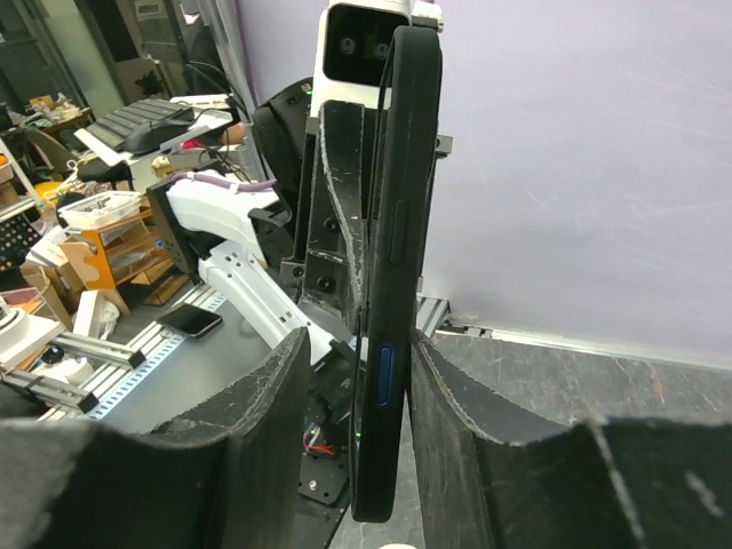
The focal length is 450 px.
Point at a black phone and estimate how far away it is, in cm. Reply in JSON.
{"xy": [403, 170], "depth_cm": 11.5}
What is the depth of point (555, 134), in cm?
57.4
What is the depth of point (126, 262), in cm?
254.7
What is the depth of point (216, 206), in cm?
45.4
